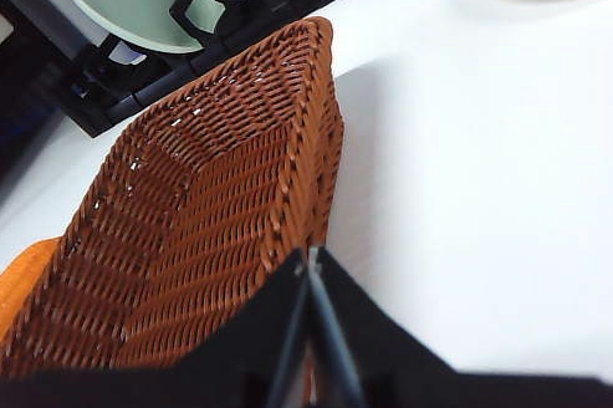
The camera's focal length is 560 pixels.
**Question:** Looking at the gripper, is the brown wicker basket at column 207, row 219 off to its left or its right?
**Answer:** Left.

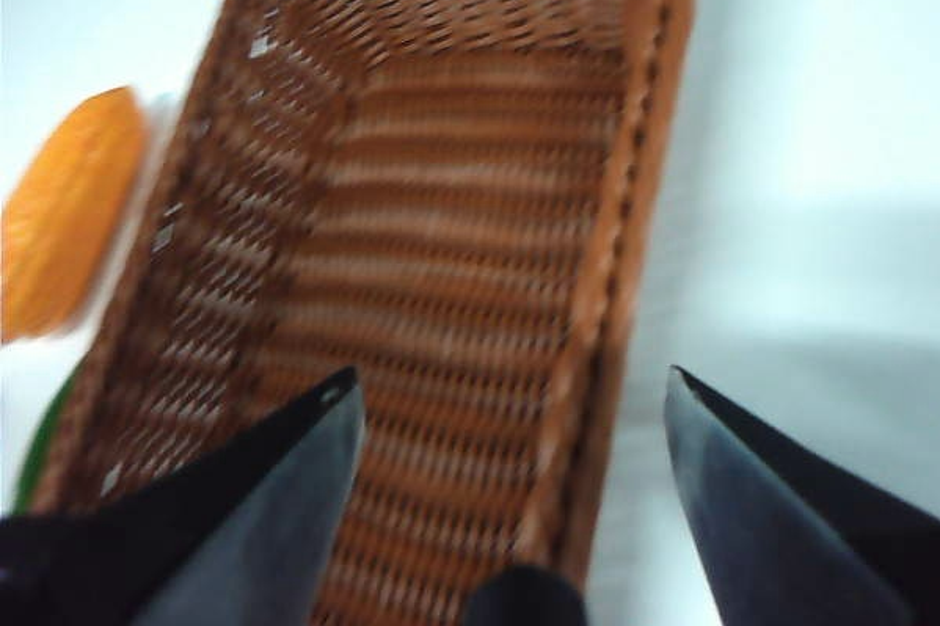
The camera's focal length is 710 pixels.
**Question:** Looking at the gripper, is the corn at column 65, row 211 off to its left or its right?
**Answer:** Left.

